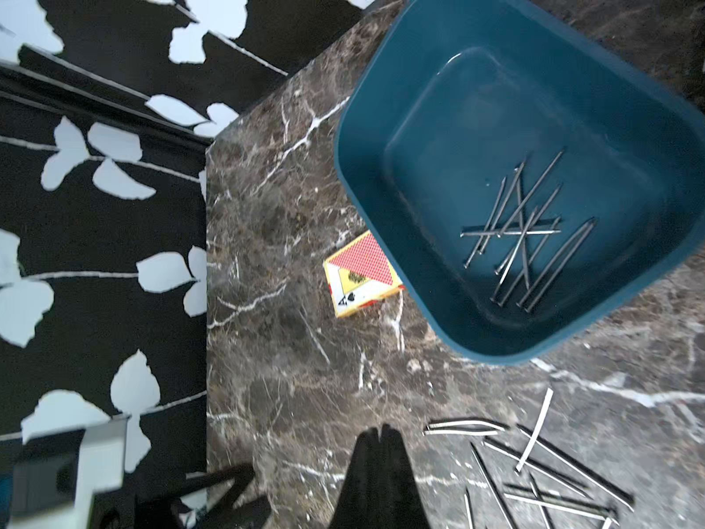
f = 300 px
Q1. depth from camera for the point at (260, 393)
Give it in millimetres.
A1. 473 millimetres

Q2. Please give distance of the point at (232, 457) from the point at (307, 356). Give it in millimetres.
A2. 280 millimetres

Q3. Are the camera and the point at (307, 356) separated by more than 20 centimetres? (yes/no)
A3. yes

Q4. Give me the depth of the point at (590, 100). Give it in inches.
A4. 7.0 inches

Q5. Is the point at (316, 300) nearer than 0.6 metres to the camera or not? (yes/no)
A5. yes

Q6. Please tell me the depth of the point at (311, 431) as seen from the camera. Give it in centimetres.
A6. 38.7 centimetres

